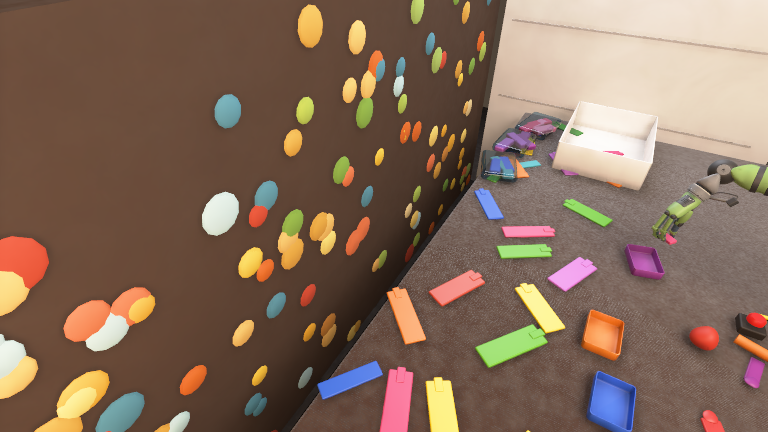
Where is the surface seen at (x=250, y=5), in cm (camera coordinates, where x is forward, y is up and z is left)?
(90.4, 46.4, 29.4)

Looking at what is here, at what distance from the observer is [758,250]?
1594mm

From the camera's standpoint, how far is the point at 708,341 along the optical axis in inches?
47.59

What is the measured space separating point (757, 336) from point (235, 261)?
1.58m

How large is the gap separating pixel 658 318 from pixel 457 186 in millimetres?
1731

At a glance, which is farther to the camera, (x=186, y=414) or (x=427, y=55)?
(x=427, y=55)

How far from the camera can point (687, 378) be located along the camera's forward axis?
3.844 ft

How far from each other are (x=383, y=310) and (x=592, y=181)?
49.79 inches

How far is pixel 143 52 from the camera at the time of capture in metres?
0.74

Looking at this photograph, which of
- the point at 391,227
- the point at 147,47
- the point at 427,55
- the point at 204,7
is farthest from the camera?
the point at 391,227

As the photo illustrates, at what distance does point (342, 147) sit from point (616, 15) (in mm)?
1716

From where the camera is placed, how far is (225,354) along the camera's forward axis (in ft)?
4.01

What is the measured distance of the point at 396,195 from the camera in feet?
6.54

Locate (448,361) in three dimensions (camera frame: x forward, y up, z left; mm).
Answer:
(1208, -428, -190)

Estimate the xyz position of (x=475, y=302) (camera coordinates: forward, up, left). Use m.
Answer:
(1.381, -0.291, -0.308)

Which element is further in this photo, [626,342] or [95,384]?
[626,342]

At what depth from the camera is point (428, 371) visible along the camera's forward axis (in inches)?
46.54

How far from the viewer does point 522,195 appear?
73.59 inches

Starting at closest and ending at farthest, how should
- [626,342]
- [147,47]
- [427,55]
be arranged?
[147,47]
[626,342]
[427,55]

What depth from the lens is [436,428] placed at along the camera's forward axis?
3.430ft

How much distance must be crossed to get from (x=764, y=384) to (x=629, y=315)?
360 millimetres

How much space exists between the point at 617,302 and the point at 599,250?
0.26 m

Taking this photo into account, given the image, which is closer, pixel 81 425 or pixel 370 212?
pixel 81 425
